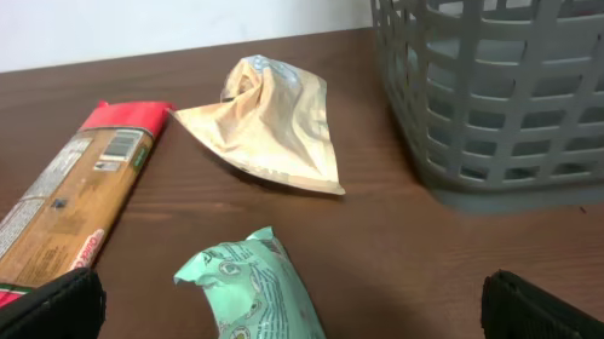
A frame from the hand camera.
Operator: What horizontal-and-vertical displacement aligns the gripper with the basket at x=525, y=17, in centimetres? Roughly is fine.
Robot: Right by 12 centimetres and up by 5 centimetres
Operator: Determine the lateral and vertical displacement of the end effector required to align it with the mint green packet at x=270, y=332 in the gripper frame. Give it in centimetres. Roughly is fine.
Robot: Left by 1 centimetre and down by 10 centimetres
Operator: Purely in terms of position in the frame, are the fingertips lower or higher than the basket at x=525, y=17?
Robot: Lower
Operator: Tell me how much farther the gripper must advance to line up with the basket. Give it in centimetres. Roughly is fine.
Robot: 14 centimetres
